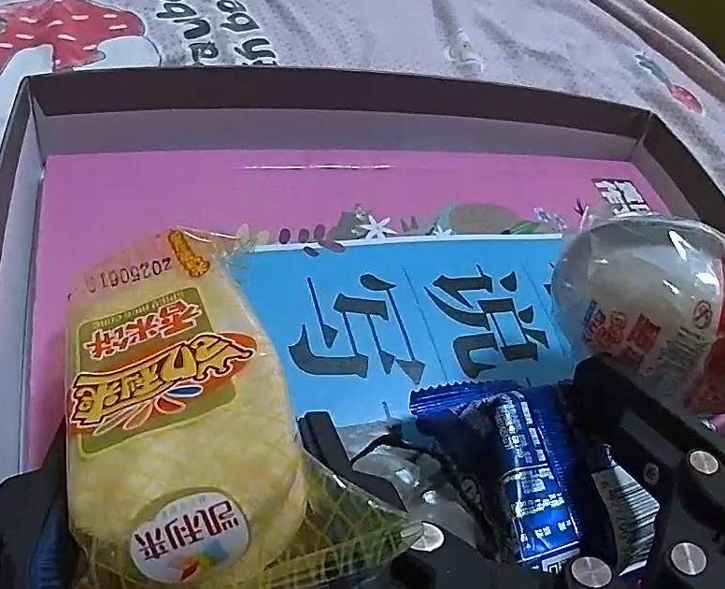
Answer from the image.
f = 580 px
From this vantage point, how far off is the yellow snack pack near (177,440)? ~8.5 centimetres.
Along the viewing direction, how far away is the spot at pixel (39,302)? ~14.3 centimetres.
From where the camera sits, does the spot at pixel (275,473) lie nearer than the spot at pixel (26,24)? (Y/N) Y.
